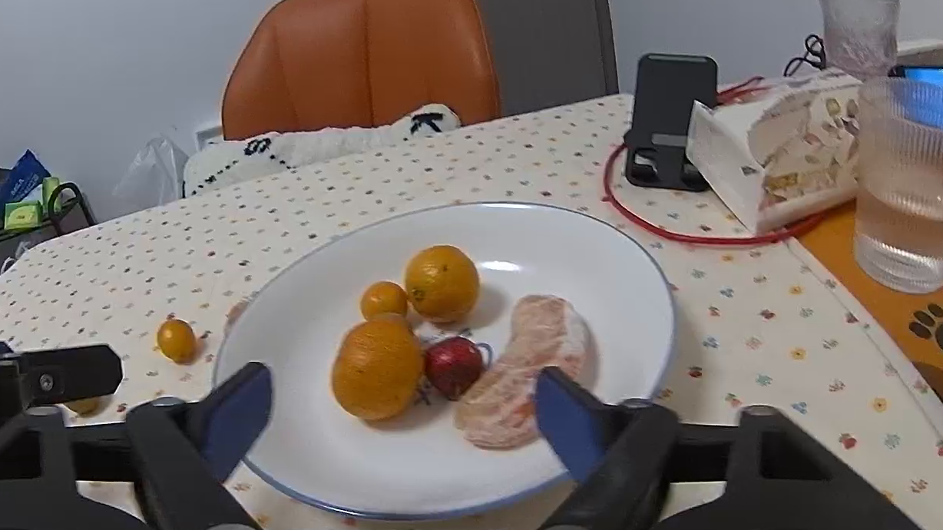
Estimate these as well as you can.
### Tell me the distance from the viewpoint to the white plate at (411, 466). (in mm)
220 millimetres

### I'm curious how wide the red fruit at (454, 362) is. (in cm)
2.5 centimetres

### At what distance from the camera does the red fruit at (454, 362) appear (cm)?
23.7 centimetres

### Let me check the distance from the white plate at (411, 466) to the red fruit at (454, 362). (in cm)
4.8 centimetres

